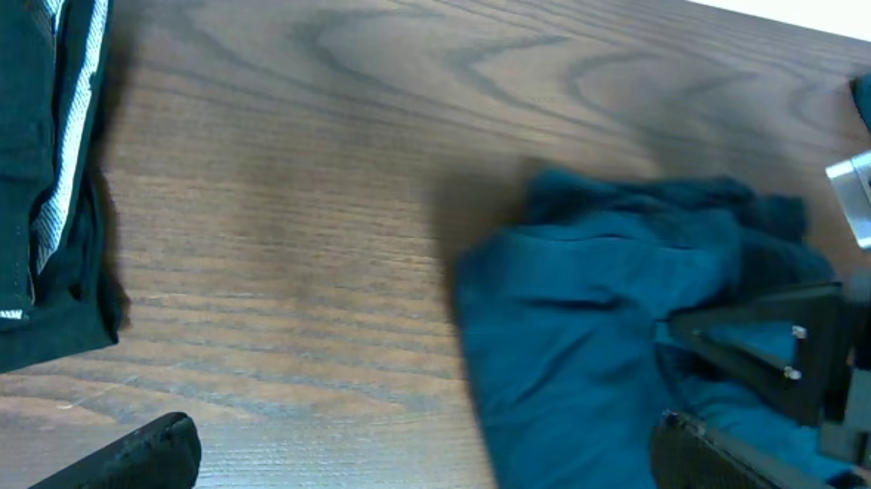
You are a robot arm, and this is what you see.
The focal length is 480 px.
the navy cloth located at <621, 253> L/R of the jaws: right
the navy cloth located at <621, 253> forward separation from fingertips along the approach axis: 18.2 centimetres
